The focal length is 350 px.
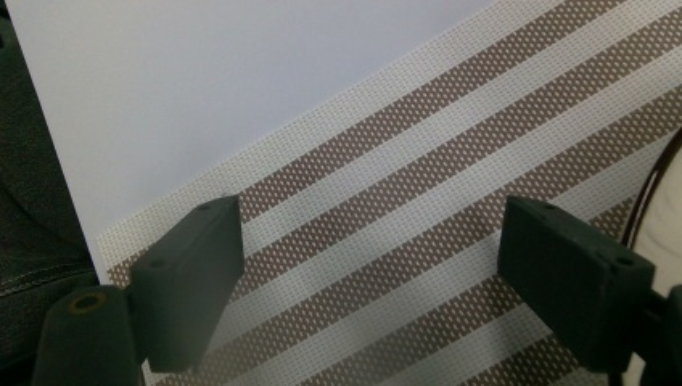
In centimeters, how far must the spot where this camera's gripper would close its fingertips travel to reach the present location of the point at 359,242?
1.4

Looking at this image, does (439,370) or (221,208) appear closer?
(221,208)

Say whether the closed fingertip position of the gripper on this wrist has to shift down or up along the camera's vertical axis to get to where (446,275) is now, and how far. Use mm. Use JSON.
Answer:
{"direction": "down", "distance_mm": 21}

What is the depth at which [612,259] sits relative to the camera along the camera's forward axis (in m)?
0.062

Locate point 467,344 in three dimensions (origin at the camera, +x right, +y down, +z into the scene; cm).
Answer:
(4.0, 4.8, 11.0)

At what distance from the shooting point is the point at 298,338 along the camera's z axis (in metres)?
0.118

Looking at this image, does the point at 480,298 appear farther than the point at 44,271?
No

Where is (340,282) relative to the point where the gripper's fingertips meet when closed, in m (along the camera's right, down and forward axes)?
(-0.009, 0.024, 0.007)

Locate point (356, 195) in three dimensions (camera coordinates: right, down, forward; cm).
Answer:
(0.6, 0.1, 12.4)

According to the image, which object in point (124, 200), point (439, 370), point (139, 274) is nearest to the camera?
point (139, 274)

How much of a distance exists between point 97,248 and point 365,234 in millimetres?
105

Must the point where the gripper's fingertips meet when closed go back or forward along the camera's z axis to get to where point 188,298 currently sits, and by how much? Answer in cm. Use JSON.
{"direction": "back", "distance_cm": 4.4}

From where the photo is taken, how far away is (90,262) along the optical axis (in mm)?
251

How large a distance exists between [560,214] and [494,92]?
61mm

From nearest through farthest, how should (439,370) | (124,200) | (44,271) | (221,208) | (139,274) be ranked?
1. (139,274)
2. (221,208)
3. (439,370)
4. (124,200)
5. (44,271)

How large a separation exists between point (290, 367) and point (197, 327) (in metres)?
0.057

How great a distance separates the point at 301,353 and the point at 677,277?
0.372 feet

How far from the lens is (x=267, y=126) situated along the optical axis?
135 mm

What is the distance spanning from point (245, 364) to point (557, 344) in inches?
3.97

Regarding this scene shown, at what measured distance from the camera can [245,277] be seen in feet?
0.410

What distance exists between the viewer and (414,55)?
0.430 feet

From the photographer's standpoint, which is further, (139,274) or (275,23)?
(275,23)

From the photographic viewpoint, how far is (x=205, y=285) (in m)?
0.075

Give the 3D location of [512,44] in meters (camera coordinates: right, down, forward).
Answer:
(0.062, -0.054, 0.126)

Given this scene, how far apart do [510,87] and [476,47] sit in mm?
20

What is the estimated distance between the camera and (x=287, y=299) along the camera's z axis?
12.1 cm

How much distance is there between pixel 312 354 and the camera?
0.117 metres
